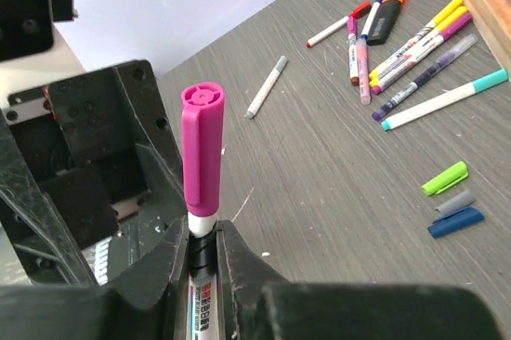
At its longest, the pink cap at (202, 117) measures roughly 4.3 centimetres.
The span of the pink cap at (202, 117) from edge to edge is 1.1 centimetres.
